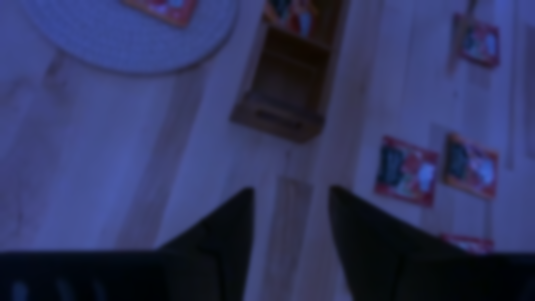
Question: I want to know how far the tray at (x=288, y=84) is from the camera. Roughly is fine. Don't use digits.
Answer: Twenty-eight centimetres.

